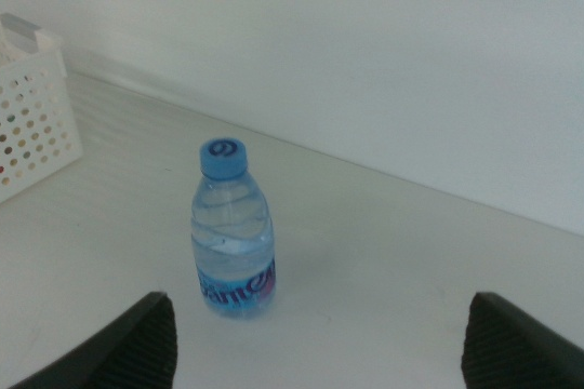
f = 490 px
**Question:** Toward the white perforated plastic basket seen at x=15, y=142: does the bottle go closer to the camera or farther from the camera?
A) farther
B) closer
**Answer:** A)

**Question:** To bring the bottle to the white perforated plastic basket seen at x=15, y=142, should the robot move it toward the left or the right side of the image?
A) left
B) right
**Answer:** A)

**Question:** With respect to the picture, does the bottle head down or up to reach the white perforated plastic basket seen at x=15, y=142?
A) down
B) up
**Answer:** B)

